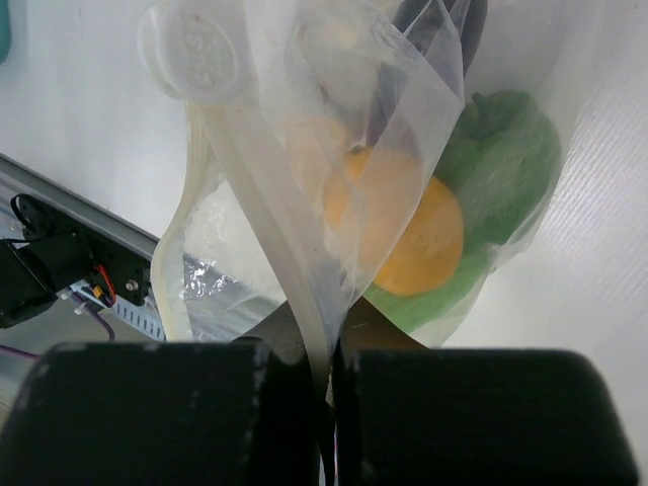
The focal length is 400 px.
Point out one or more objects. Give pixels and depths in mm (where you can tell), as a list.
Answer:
- yellow pepper (409, 233): 255 mm
- zipper strip (258, 218)

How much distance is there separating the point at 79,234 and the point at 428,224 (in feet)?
1.41

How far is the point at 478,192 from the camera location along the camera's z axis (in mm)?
289

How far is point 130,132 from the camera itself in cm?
40.2

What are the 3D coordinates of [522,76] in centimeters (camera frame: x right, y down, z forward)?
(12.8, -11.2, 25.9)

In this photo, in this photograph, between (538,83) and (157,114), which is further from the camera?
(157,114)

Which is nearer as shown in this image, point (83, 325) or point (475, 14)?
point (475, 14)

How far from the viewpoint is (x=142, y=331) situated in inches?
20.86

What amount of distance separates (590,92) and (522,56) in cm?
4.8

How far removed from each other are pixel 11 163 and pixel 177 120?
293 mm

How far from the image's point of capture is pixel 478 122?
0.28m

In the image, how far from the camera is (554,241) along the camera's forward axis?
0.29m

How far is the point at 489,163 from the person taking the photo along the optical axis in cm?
28.5

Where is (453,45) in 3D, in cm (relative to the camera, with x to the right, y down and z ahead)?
(8.5, -13.6, 26.7)

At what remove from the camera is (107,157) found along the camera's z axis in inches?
16.87

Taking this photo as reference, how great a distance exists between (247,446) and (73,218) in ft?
1.72

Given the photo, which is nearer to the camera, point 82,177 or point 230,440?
point 230,440

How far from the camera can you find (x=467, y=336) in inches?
13.90
